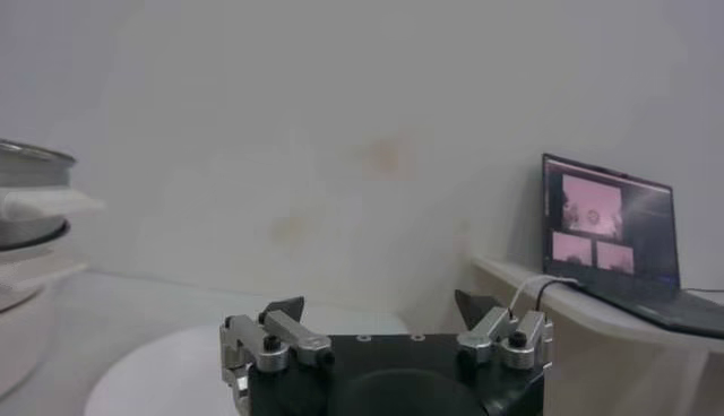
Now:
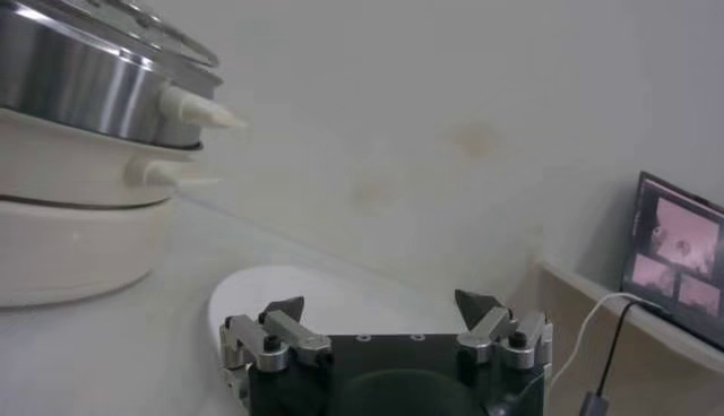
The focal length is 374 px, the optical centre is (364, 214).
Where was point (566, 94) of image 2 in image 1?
[457, 96]
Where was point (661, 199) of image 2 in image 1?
[565, 175]
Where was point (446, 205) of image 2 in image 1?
[367, 223]
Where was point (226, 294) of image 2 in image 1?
[119, 379]
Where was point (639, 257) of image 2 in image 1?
[556, 234]
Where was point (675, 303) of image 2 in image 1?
[595, 270]
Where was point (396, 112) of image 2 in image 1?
[298, 144]
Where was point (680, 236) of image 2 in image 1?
[588, 207]
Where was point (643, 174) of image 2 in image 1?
[545, 156]
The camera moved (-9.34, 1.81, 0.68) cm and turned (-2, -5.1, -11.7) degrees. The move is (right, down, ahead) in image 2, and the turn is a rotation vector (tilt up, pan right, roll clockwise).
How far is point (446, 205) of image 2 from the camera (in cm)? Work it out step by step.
Match in image 1: (367, 223)
Lens distortion: small
Corrected for the turn = (367, 223) rotated by (2, 5.1, 11.7) degrees = (400, 214)
Parallax in x = 400 − 446 = -46 px
Pixels from centre = 400 − 364 = 36 px
Depth = (focal length × move right − pixels from centre × move ahead) / parallax = (374 × (-9.34) − 36 × 0.68) / (-46) = (-3493.16 − 24.48) / (-46) = -3517.64 / (-46) = 76.5 cm
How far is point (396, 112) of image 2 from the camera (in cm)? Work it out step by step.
Match in image 1: (298, 144)
Lens distortion: small
Corrected for the turn = (298, 144) rotated by (2, 5.1, 11.7) degrees = (348, 123)
Parallax in x = 348 − 396 = -48 px
Pixels from centre = 348 − 364 = -16 px
Depth = (focal length × move right − pixels from centre × move ahead) / parallax = (374 × (-9.34) − (-16) × 0.68) / (-48) = (-3493.16 − (-10.88)) / (-48) = -3482.28 / (-48) = 72.5 cm
